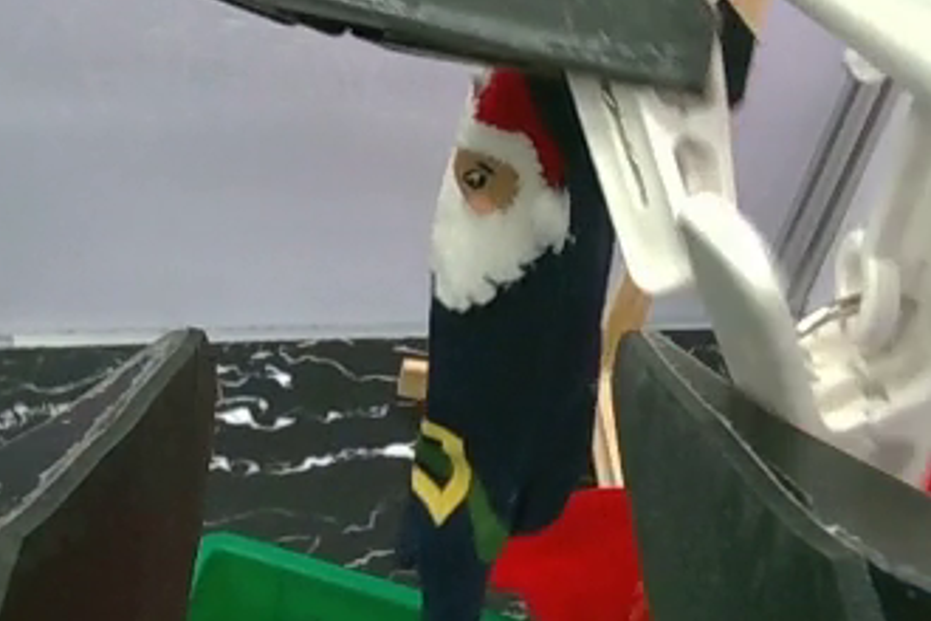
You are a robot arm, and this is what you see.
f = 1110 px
Looking down from my wrist, is the green basket near column 252, row 585 off to my left? True or false?
Answer: True.
How far forward is the green basket near column 252, row 585, measured from the fingertips along where the gripper points? Give it in centimetres. No need to be exact.
Answer: That'd be 13 centimetres.
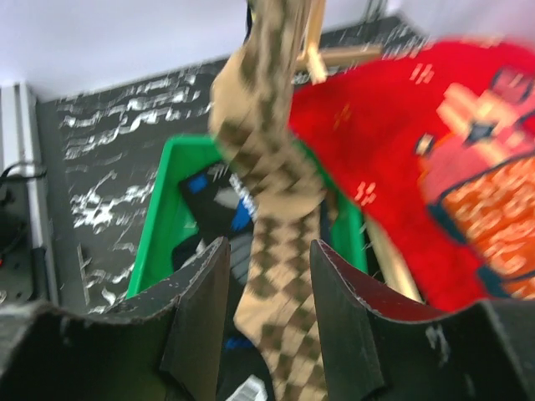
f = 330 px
Looking down from my wrist, is the green bin near column 170, row 223 off to my left? True or false?
Answer: True.
How far forward is the green bin near column 170, row 223, measured from the fingertips along where the gripper points? Give it in centimetres. No need to be exact.
Answer: That'd be 17 centimetres.
